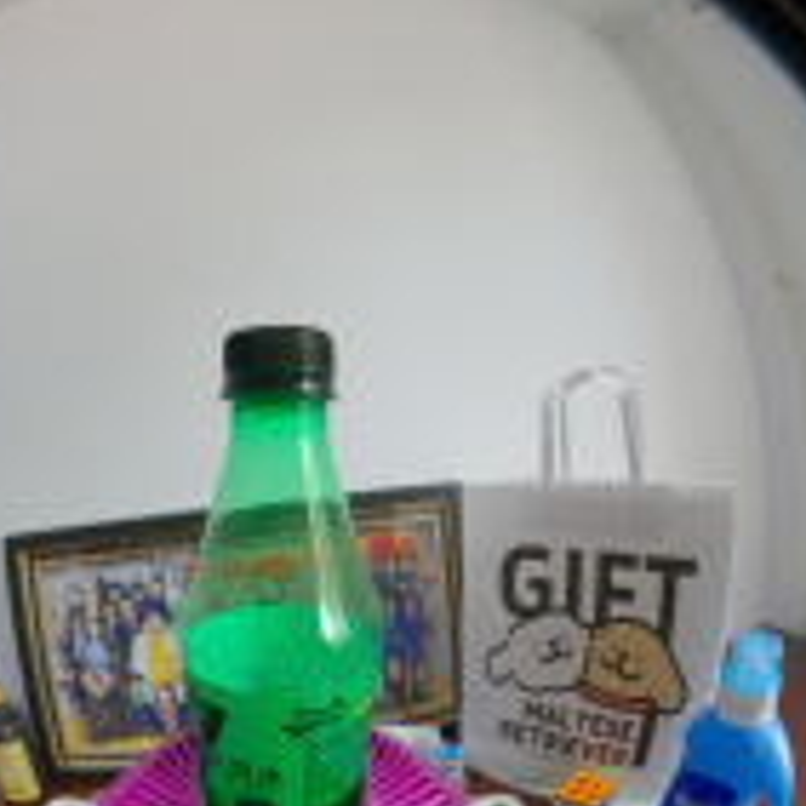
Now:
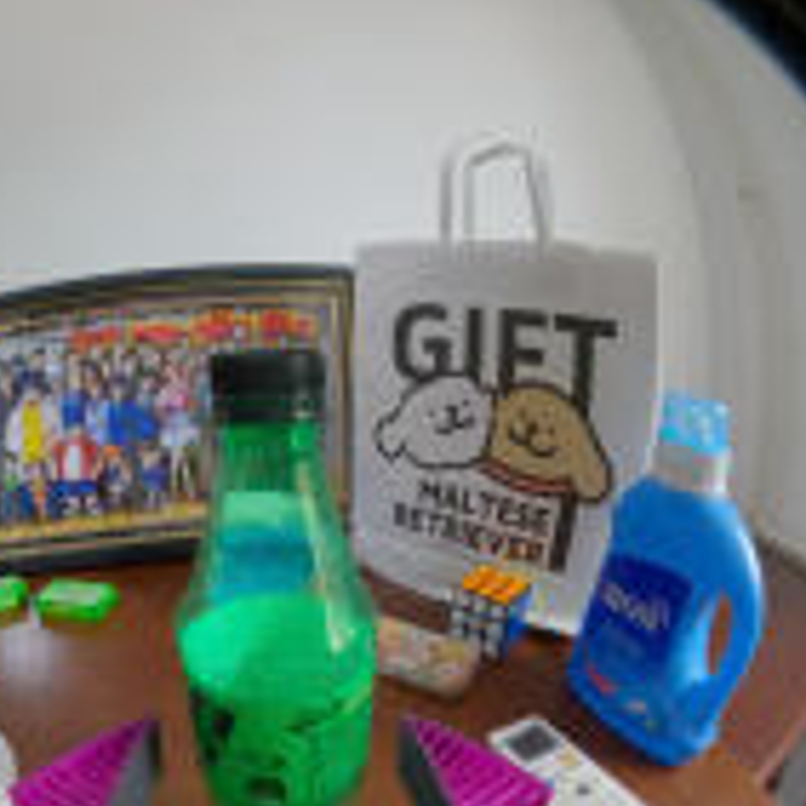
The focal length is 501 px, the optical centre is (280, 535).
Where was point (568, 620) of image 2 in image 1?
[646, 804]
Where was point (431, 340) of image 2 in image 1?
[535, 579]
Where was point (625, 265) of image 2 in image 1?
[707, 504]
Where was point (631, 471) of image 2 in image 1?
[702, 688]
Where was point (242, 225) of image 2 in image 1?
[343, 443]
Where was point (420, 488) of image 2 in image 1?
[524, 708]
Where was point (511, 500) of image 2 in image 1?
[602, 716]
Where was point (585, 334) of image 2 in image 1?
[671, 573]
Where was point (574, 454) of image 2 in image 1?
[656, 675]
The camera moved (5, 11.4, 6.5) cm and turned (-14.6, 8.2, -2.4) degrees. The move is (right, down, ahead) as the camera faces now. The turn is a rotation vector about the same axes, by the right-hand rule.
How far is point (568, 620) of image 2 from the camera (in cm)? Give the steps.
Match in image 1: (646, 804)
Lens distortion: too large to triangulate
Depth by eye ≈ 39.7 cm
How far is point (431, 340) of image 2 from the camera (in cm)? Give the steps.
Match in image 1: (535, 579)
Lens distortion: too large to triangulate
Depth by eye ≈ 42.8 cm
